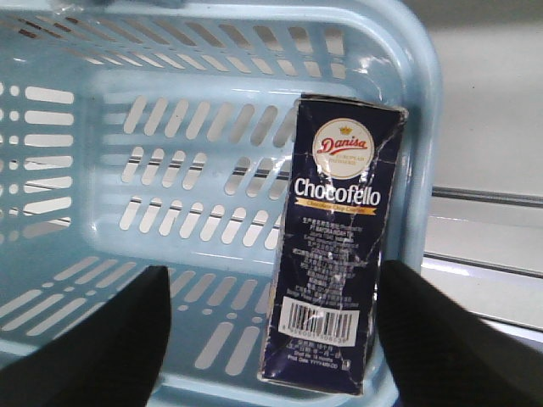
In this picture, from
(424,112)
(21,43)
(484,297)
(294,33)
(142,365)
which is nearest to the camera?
(142,365)

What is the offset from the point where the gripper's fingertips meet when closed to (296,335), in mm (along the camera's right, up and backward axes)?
(9, -28, -46)

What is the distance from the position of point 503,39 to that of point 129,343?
13.54 inches

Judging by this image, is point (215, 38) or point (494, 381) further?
point (215, 38)

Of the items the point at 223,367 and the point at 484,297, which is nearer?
the point at 223,367

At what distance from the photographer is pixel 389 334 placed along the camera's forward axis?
10.5 centimetres

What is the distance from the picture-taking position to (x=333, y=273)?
0.164 m

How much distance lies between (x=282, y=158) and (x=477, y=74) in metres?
0.161

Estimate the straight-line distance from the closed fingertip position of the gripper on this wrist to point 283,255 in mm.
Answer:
49

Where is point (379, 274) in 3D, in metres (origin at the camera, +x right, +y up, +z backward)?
(0.028, -0.022, -0.110)

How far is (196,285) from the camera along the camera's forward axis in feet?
1.034

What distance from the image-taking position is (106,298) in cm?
28.6

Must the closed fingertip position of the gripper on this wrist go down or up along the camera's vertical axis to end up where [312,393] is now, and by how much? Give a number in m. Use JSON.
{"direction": "down", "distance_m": 0.060}

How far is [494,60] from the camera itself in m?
0.320

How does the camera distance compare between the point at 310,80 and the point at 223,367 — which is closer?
the point at 223,367

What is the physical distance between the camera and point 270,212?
12.82 inches

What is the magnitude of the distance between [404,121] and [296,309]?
8.3 cm

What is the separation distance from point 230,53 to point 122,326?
20.7 centimetres

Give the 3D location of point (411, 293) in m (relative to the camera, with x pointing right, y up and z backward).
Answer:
(0.032, -0.024, -0.097)

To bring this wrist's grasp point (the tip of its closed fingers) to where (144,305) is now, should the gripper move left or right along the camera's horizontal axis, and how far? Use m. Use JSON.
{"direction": "left", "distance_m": 0.028}

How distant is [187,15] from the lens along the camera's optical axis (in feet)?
0.641

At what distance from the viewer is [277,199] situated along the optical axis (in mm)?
324

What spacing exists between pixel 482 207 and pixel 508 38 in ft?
0.428

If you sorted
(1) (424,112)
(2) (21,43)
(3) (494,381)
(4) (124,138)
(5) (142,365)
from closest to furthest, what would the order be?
1. (3) (494,381)
2. (5) (142,365)
3. (1) (424,112)
4. (2) (21,43)
5. (4) (124,138)

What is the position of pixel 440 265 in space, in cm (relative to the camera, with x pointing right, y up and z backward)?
(12.8, -5.9, -32.2)

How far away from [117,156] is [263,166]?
12.5 cm

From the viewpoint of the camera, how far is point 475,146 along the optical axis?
0.306 meters
